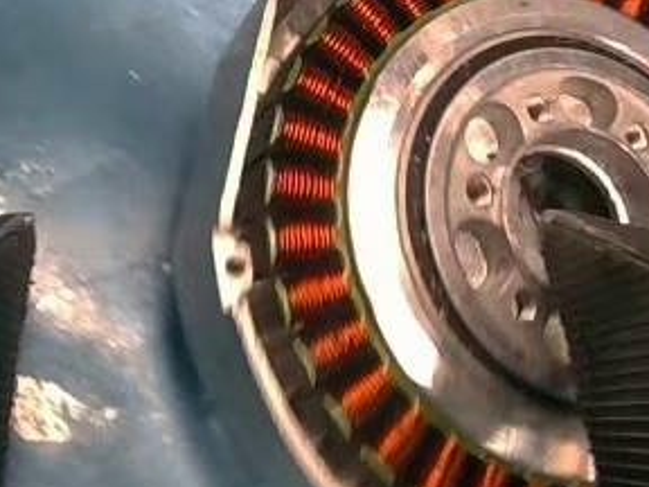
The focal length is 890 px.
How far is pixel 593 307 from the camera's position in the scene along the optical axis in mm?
99

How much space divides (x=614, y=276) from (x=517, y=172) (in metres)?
0.030

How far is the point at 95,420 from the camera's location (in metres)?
0.123

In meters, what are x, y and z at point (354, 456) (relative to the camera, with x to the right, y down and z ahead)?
(0.003, 0.025, 0.109)

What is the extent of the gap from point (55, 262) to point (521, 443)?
67 mm

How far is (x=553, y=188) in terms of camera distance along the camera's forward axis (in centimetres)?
12.7

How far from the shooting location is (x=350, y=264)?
0.113 m

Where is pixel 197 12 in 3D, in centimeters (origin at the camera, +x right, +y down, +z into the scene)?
(-2.1, -3.9, 14.6)

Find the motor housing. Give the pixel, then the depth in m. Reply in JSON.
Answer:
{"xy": [323, 255], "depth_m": 0.112}

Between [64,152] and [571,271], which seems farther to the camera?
[64,152]

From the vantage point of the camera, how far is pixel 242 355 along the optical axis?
0.333 ft

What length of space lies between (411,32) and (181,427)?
0.207 ft

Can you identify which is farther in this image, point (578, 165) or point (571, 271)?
point (578, 165)

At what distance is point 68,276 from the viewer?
0.127 meters

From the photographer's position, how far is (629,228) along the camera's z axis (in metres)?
0.099

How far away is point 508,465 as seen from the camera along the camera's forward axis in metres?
0.114
